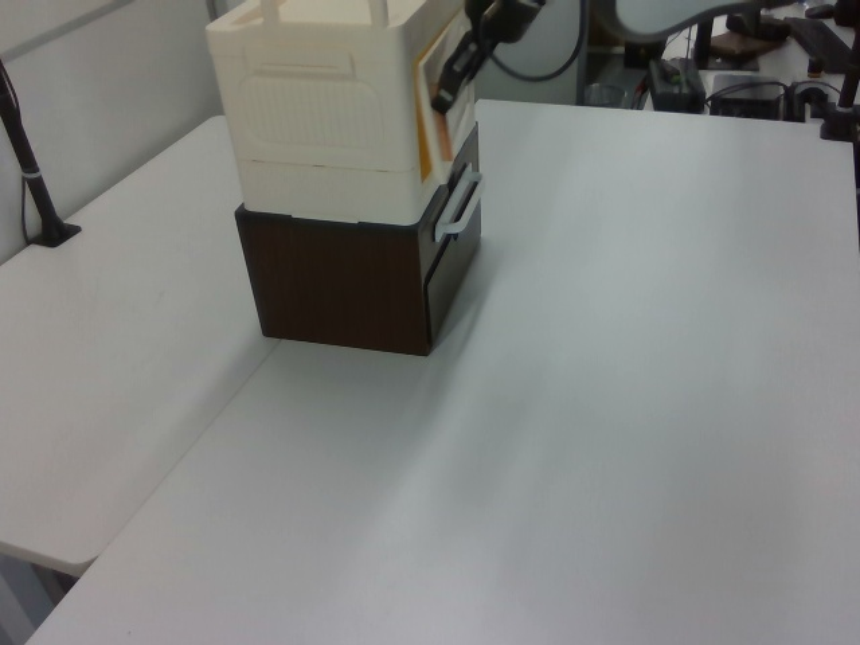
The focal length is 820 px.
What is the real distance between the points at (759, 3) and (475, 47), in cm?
29.2
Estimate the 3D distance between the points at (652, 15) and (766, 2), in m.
0.10
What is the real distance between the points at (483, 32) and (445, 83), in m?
0.08
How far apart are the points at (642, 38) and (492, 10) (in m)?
0.17
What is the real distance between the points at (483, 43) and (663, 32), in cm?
20.6
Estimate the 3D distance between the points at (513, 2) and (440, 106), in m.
0.16
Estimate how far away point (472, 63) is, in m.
0.91
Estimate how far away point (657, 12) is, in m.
0.73
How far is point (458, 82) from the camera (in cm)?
90.4
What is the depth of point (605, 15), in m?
0.76
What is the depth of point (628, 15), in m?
0.74
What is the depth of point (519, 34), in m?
0.88
